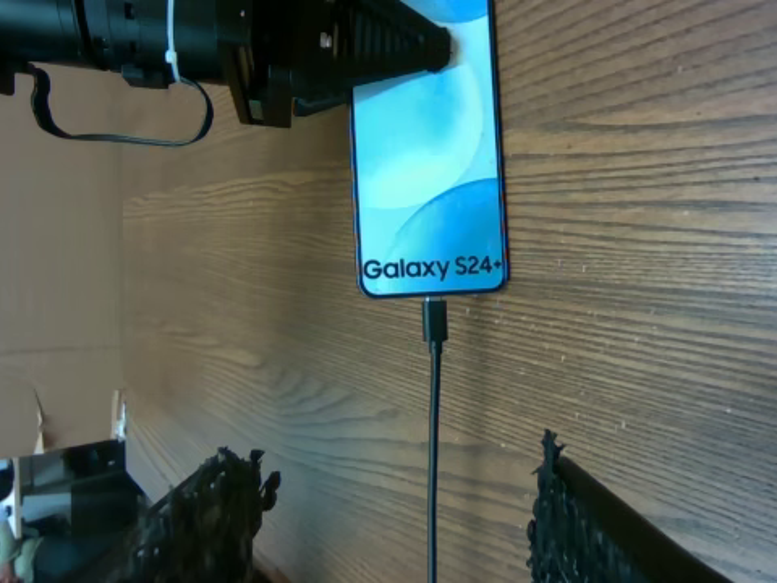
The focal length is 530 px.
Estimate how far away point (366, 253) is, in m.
0.262
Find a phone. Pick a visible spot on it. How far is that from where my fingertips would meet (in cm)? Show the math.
Where the fingertips would meet: at (402, 481), depth ~ 9.5 cm
Phone: at (424, 115), depth ~ 26.3 cm
Ahead = object depth - fingertip depth = 26.3 - 9.5 = 16.8 cm
Right of the fingertips ~ 1.1 cm
Down from the fingertips ~ -12.2 cm
Total distance = sqrt(ahead**2 + right**2 + down**2) = sqrt(16.8**2 + 1.1**2 + (-12.2)**2) = 20.8 cm
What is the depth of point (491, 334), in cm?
27.8
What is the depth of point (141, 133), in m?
0.713
